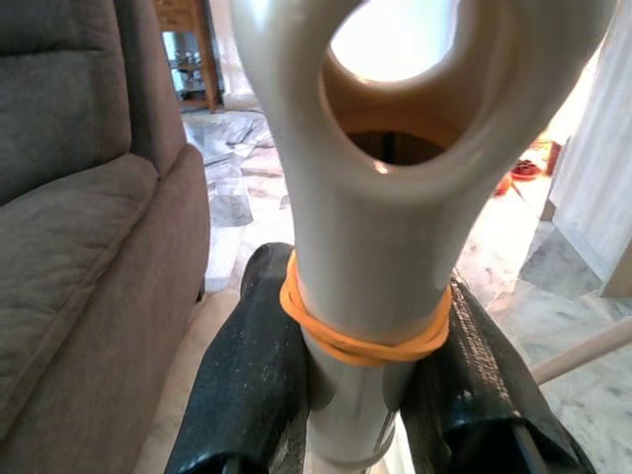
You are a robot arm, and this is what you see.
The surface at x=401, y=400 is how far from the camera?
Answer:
0.076 meters
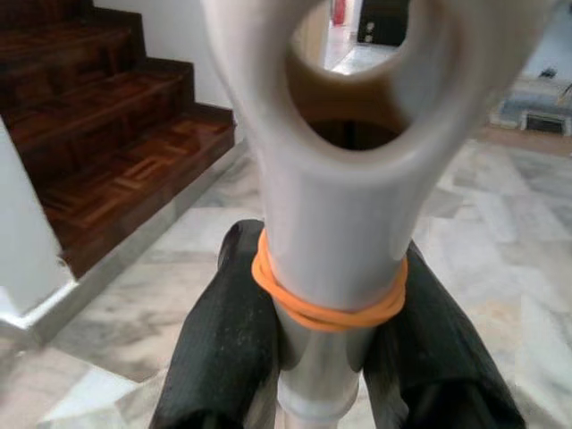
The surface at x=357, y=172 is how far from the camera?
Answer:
0.063 meters
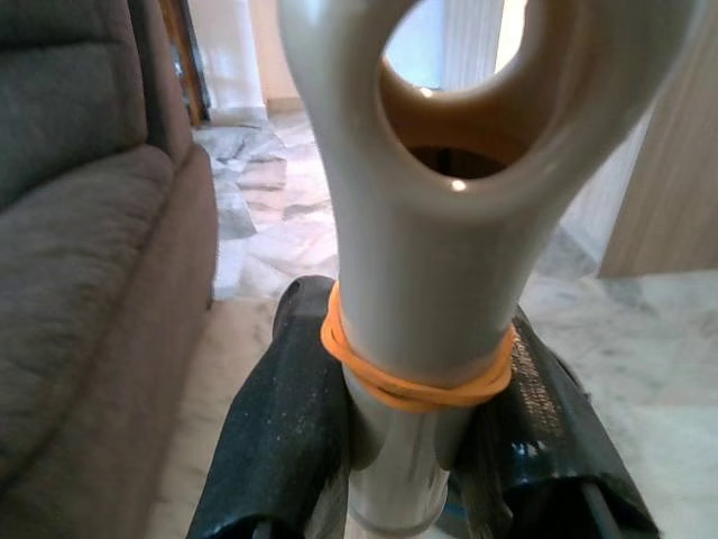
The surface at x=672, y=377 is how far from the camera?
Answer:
1.064 meters
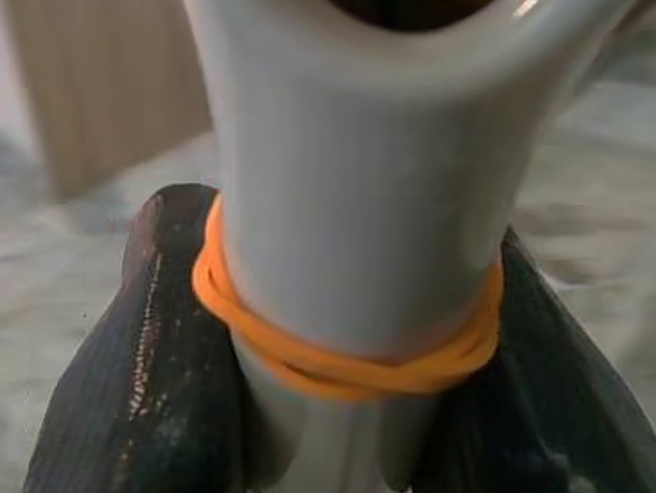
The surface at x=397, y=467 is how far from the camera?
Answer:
0.075 meters
